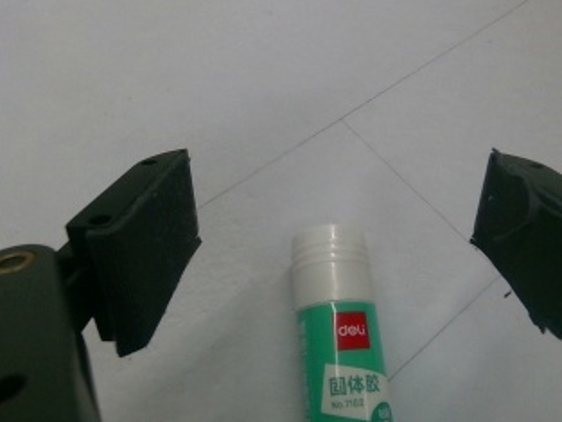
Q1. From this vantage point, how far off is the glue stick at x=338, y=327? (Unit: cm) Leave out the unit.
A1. 10.8

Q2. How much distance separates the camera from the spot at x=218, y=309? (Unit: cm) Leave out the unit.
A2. 13.7

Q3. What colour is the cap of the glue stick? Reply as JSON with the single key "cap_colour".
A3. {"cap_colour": "white"}

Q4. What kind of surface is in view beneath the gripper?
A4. It is a pale, whitish-grey surface with a few thin dark straight lines across it.

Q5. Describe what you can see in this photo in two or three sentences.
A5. A glue stick with a white cap and a green label lies on a pale surface, between the two dark jaws of a gripper. The label has a red square reading "deli" and some Chinese writing. Thin dark lines run across the surface.

